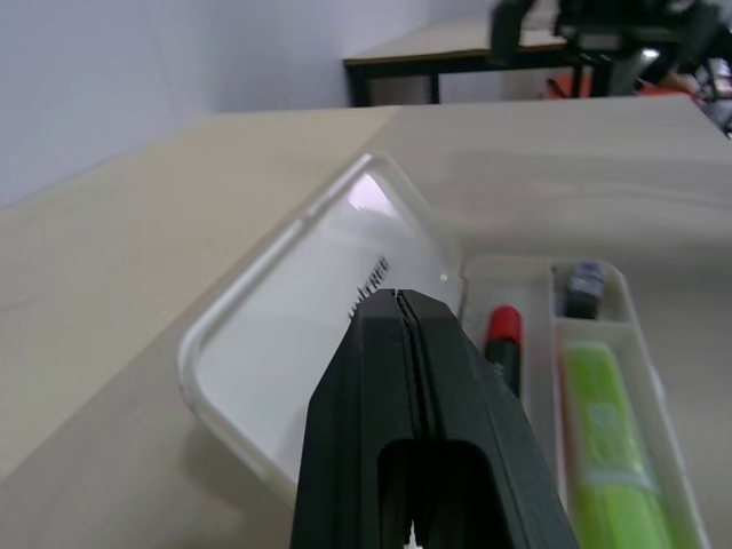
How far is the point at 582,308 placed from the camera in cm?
23.4

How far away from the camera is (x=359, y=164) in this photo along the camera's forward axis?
0.708 feet

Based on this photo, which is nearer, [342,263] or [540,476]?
[540,476]

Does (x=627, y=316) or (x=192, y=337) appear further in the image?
(x=627, y=316)

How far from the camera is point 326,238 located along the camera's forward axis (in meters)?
0.18

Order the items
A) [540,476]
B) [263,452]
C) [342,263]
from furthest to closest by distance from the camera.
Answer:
[342,263] → [263,452] → [540,476]

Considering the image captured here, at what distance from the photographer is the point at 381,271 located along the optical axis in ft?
0.65

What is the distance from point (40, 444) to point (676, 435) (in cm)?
29.3

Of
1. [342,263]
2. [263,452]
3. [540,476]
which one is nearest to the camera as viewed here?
[540,476]

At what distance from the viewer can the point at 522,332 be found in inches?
9.19

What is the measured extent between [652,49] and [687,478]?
20.9 cm

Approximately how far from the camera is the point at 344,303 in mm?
169

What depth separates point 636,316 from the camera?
24.9cm

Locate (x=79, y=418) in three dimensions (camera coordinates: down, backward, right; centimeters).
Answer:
(7.4, -23.6, -15.1)

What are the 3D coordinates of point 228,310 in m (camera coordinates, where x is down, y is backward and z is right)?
(0.010, -0.133, -0.040)

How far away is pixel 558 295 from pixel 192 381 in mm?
205

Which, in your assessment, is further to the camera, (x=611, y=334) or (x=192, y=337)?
(x=611, y=334)

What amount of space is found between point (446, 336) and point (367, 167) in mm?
160

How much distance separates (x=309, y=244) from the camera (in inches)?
6.62

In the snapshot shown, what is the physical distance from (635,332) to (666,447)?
0.06m

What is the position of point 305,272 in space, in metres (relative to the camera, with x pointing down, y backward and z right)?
(-0.002, -0.162, -0.021)

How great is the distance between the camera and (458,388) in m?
0.06

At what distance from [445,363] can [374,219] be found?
14.8 cm
